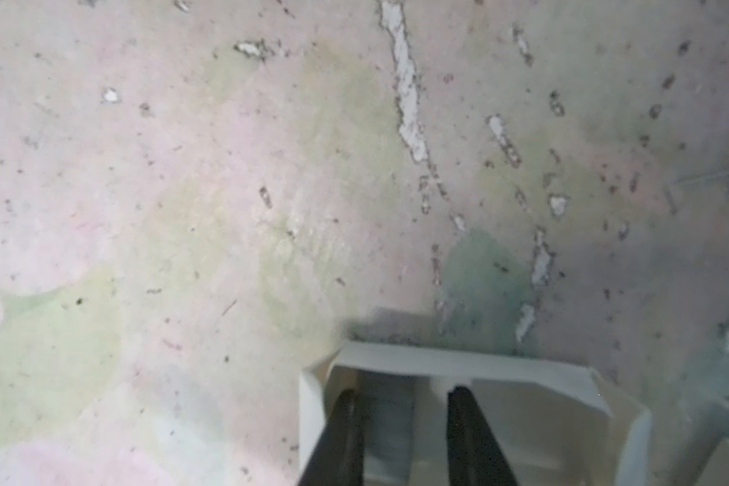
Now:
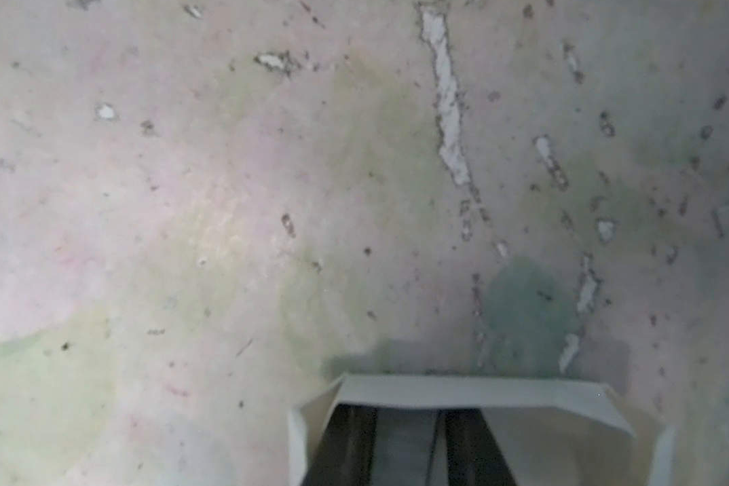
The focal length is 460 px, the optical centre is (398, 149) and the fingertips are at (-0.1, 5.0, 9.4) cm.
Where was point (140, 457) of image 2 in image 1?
[141, 402]
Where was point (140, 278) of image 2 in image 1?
[140, 243]
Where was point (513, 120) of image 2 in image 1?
[467, 100]
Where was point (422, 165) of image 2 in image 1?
[383, 143]
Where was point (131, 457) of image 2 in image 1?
[134, 402]
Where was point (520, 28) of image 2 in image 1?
[471, 14]
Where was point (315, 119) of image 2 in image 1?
[287, 100]
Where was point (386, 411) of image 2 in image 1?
[375, 375]
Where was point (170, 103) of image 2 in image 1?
[163, 87]
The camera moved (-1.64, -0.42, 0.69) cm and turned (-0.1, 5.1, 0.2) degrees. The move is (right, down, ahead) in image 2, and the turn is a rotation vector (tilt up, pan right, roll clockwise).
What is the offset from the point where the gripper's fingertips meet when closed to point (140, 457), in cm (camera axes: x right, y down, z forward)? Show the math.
In image 1: (141, 402)
Lens distortion: small
Without the rotation = (141, 402) rotated by (0.1, -5.1, -0.2) degrees = (86, 416)
Disparity in x = 86 - 140 = -54 px
Pixels from centre = 86 - 398 = -312 px
Depth = (focal length × move right - pixels from centre × move ahead) / disparity = (460 × (-1.64) - (-312) × 0.69) / (-54) = (-754.4 - (-215.28)) / (-54) = -539.12 / (-54) = 10.0 cm
Right of the camera ≈ -5.7 cm
Down from the camera ≈ 6.3 cm
Offset = (right, down, depth) - fingertips = (-5.7, 6.3, 10.0) - (-0.1, 5.0, 9.4) = (-5.6, 1.3, 0.6) cm
Between the fingers? no
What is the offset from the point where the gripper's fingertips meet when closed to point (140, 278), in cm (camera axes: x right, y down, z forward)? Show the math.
In image 1: (140, 243)
Lens distortion: small
Without the rotation = (140, 243) rotated by (0.1, -5.1, -0.2) degrees = (84, 249)
Disparity in x = 84 - 140 = -56 px
Pixels from centre = 84 - 398 = -314 px
Depth = (focal length × move right - pixels from centre × move ahead) / disparity = (460 × (-1.64) - (-314) × 0.69) / (-56) = (-754.4 - (-216.66)) / (-56) = -537.74 / (-56) = 9.6 cm
Right of the camera ≈ -5.4 cm
Down from the camera ≈ 2.5 cm
Offset = (right, down, depth) - fingertips = (-5.4, 2.5, 9.6) - (-0.1, 5.0, 9.4) = (-5.3, -2.5, 0.2) cm
Between the fingers? no
